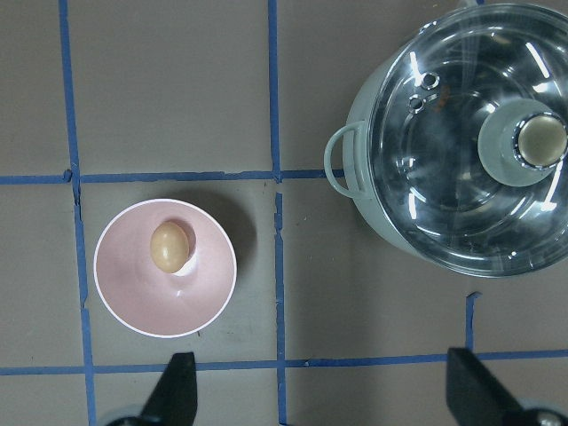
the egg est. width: 4.3 centimeters
